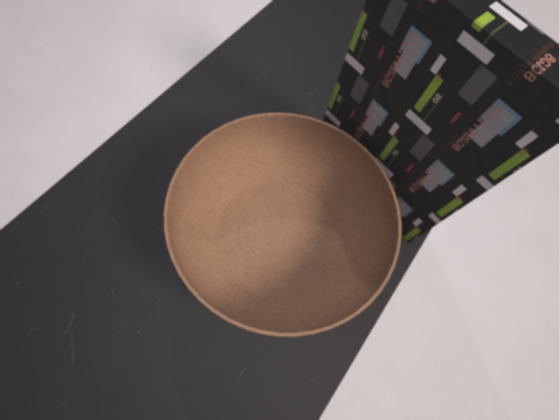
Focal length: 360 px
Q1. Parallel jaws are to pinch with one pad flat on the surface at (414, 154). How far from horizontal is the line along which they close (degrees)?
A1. About 0°

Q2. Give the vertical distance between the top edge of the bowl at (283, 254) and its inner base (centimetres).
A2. About 5.6 centimeters

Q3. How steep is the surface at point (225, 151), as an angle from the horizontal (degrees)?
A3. About 70°

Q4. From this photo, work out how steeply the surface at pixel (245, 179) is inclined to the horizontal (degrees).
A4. About 40°

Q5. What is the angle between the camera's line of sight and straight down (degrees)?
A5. About 23°

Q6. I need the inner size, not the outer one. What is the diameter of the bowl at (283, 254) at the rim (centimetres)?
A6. About 15.6 centimeters

